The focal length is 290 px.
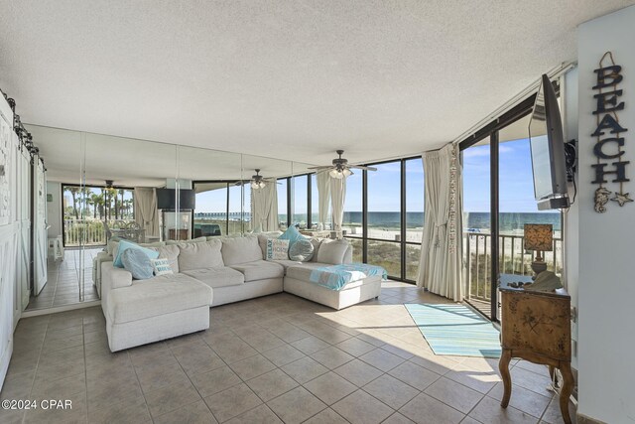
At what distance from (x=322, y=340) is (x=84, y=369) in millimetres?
2104

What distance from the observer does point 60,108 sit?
124 inches

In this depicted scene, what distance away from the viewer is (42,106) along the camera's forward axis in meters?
3.10

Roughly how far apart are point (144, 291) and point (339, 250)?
112 inches

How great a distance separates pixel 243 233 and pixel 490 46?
4.88 meters

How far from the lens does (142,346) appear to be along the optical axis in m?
2.93

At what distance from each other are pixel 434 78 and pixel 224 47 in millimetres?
1668

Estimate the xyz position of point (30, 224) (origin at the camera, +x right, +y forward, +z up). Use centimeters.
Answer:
(-409, 418, -18)

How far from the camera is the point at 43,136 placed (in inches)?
156

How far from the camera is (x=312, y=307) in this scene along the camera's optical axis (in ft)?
13.7

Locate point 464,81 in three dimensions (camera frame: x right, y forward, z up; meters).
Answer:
(1.26, 2.52, 1.12)

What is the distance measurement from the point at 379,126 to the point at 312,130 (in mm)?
901

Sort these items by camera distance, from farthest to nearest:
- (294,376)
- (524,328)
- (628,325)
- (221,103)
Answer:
(221,103) > (294,376) > (524,328) > (628,325)

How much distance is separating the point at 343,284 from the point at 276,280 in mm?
1348

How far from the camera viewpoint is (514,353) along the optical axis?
2.02 meters

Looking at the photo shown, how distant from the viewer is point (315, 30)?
5.95 ft

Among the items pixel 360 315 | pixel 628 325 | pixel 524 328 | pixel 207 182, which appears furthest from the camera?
pixel 207 182

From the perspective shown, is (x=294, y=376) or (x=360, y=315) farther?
(x=360, y=315)

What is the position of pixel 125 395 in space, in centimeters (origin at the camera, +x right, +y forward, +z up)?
(-139, 212, -133)

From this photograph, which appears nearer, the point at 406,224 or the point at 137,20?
the point at 137,20

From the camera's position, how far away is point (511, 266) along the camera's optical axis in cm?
416

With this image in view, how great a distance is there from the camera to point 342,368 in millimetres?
2512

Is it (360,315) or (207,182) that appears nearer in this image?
(360,315)
